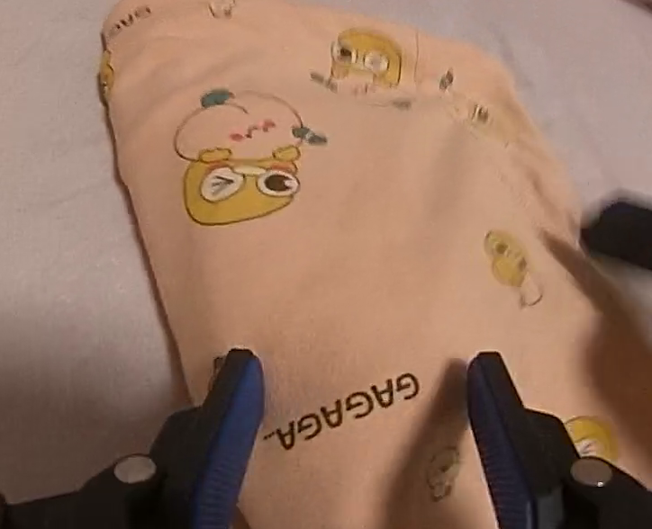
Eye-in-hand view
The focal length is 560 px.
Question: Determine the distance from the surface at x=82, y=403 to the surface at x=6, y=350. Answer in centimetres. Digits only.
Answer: 2

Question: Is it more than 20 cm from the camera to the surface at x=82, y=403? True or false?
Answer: False.

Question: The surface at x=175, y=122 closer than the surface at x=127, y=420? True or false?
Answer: False.

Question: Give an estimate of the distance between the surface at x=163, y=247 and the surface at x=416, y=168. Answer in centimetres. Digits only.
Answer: 8

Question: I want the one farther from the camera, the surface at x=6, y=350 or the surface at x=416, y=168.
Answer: surface at x=416, y=168

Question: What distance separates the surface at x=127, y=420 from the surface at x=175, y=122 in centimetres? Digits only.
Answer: 8

